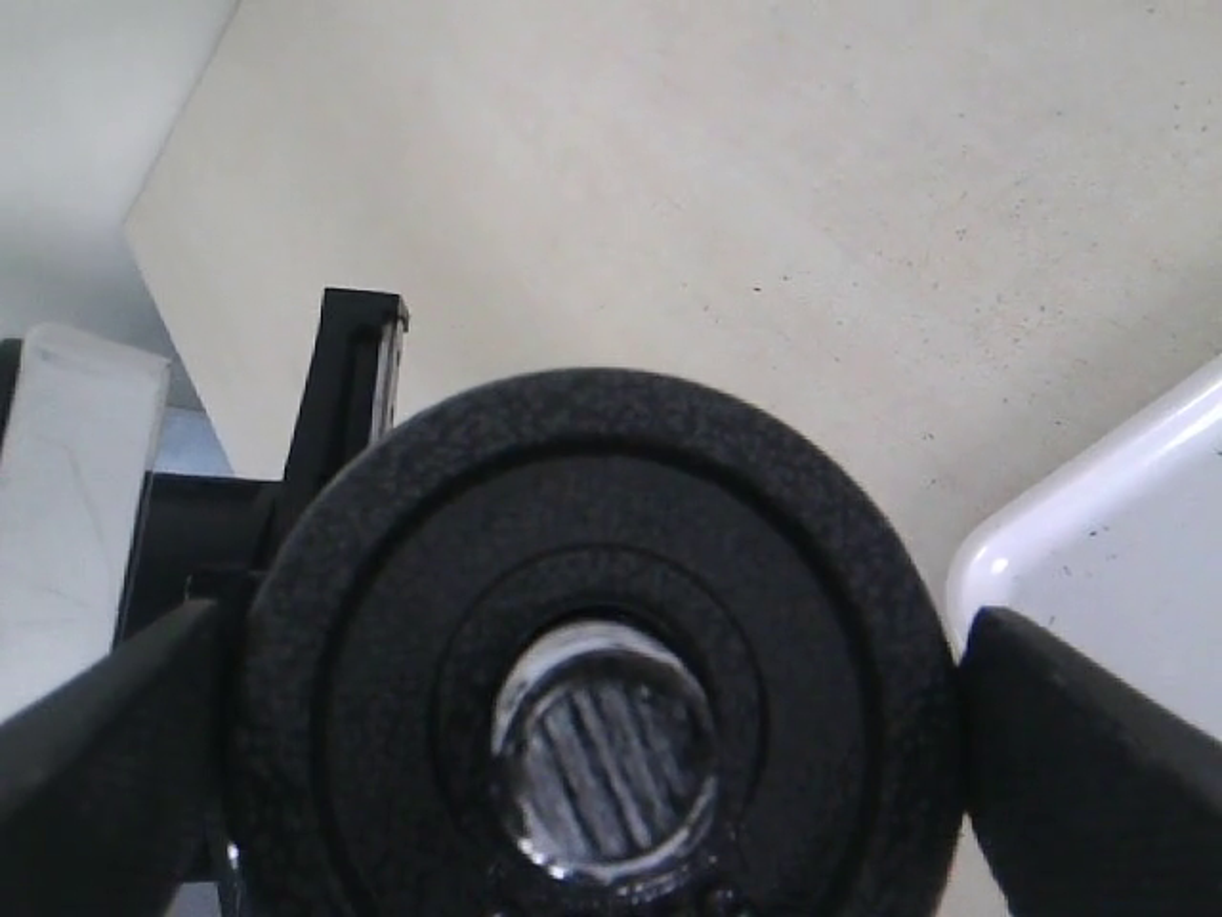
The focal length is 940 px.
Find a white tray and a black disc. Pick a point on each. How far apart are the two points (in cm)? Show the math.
White tray: pixel (1104, 553), depth ≈ 30.0 cm
Black disc: pixel (596, 650), depth ≈ 9.4 cm
Difference in the image plane ≈ 15.9 cm
Depth difference = 30.0 - 9.4 = 20.6 cm
Total distance = sqrt(difference in the image plane^2 + depth difference^2) = sqrt(15.9^2 + 20.6^2) = 26.0 cm
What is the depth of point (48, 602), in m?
0.19
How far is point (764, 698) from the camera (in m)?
0.10
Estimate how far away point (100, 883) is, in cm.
8.8
